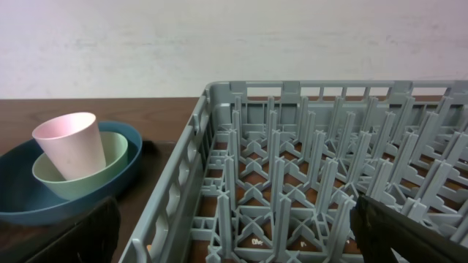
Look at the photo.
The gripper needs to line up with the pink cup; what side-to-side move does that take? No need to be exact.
0.20 m left

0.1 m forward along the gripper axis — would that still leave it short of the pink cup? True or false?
True

